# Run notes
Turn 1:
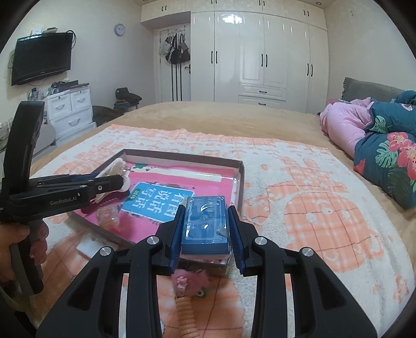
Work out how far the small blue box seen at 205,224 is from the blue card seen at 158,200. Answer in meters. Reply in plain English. Looks like 0.193 m.
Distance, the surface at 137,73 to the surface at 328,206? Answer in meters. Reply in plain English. About 3.188 m, straight-line.
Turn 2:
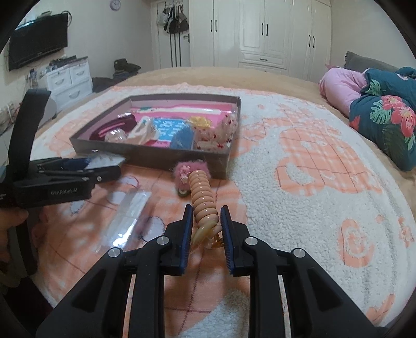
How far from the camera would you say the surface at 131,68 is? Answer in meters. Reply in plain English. It's roughly 1.830 m from the lens.
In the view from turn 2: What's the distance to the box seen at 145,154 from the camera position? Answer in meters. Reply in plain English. Estimated at 0.194 m.
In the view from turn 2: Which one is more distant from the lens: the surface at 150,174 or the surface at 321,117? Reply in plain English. The surface at 321,117 is further away.
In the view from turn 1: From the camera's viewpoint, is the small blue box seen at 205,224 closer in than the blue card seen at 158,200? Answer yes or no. Yes
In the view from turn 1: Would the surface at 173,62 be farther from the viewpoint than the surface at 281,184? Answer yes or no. Yes
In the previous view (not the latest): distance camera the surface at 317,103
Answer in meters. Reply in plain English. I'd say 2.058 m.
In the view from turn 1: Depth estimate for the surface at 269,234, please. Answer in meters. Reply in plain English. 0.206 m, roughly.
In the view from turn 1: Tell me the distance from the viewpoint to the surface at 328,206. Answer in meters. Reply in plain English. Depth: 0.242 m.
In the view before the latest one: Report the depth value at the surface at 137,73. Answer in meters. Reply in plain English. Looks like 2.338 m.
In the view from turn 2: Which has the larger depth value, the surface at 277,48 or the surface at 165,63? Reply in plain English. That would be the surface at 165,63.
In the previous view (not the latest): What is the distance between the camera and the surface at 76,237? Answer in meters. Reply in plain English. 0.180 m from the camera.
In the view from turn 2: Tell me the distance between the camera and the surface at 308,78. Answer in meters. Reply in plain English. Roughly 1.931 m.
